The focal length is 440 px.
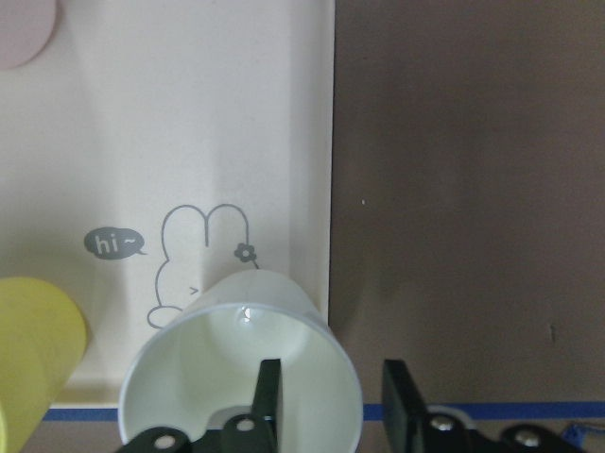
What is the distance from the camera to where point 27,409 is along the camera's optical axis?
150 millimetres

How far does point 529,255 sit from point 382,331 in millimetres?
84

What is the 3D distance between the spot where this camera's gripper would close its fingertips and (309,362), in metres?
0.046

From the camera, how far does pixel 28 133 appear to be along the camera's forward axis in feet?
0.659

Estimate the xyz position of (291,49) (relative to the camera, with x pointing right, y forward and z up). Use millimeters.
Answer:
(-6, 200, 82)

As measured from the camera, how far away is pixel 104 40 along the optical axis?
196 millimetres

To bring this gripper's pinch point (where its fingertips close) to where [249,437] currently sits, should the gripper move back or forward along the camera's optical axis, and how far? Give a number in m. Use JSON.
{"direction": "back", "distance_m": 0.053}

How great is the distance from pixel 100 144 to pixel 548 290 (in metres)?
0.233

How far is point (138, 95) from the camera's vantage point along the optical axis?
20.1cm

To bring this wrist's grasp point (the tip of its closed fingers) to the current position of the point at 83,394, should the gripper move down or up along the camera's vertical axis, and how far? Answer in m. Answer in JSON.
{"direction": "down", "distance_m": 0.027}

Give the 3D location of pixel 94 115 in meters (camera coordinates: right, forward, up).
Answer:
(-0.097, 0.201, 0.052)

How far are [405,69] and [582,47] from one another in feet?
0.282

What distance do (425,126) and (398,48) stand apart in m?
0.038

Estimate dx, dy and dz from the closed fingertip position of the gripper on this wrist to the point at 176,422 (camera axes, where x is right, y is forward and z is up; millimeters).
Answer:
(-60, 3, -15)

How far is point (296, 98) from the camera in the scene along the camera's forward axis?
20.3cm

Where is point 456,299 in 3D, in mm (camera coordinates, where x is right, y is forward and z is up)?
(77, 224, -37)

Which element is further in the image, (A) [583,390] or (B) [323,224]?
(A) [583,390]

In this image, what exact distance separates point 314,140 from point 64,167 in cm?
11.7

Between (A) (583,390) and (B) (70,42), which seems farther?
(A) (583,390)

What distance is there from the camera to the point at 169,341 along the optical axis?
0.174 m

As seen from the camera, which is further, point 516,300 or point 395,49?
point 516,300

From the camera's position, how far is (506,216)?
0.718 ft

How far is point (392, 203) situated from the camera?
8.46 inches

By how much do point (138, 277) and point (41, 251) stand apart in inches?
1.86

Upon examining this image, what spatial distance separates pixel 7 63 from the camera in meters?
0.190
